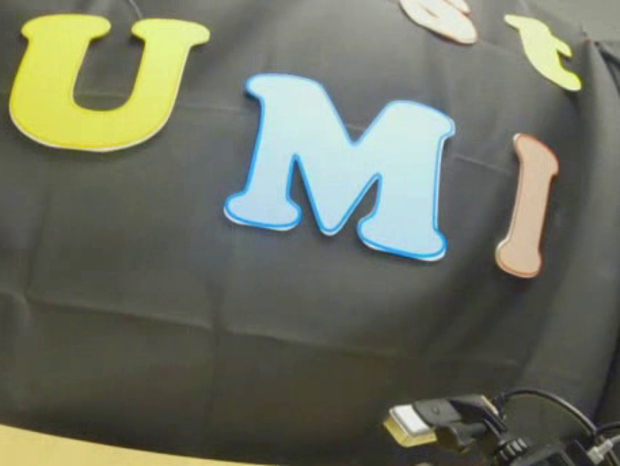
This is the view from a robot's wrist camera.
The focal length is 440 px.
what is distance of point (168, 367) to the camera
Answer: 67.9 centimeters.
Work out how far point (57, 317) is from the camera's viewpoint.
Answer: 63.2 centimeters.
Estimate the distance that separates point (262, 124) and point (75, 204).
Answer: 37.8 centimeters.
